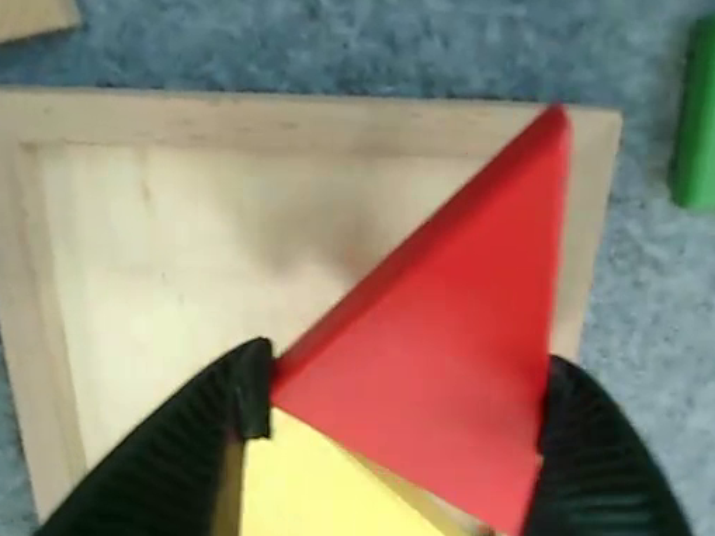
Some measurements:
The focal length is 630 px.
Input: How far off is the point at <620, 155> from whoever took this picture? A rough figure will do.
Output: 13 cm
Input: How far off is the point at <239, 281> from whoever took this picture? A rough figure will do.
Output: 13 cm
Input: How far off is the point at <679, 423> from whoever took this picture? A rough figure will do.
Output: 15 cm
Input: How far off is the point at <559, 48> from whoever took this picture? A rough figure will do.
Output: 12 cm
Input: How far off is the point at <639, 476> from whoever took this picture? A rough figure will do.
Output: 9 cm
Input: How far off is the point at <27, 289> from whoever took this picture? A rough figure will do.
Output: 13 cm
